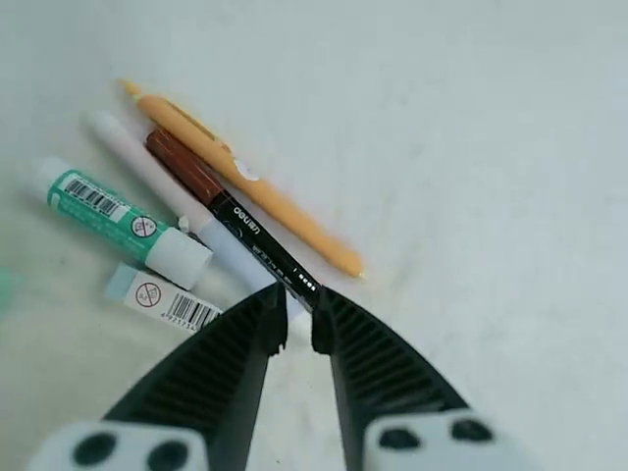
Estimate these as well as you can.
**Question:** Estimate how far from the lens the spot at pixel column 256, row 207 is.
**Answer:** Close to 22.0 cm.

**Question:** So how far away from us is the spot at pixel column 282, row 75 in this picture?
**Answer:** Close to 23.2 cm.

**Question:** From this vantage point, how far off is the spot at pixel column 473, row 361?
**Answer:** That's 22.4 cm.

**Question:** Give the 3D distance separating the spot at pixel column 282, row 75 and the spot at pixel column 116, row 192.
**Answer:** 10.2 cm or so.

